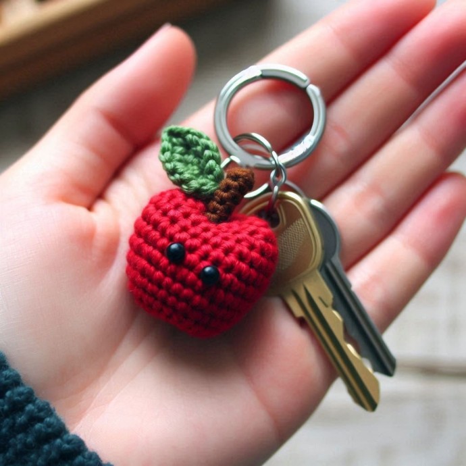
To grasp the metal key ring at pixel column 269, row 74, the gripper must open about 2.6 centimetres.
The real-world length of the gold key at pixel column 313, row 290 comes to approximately 5.6 centimetres.
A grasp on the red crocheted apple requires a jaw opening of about 3.1 centimetres.
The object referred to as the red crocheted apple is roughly 4.4 centimetres long.
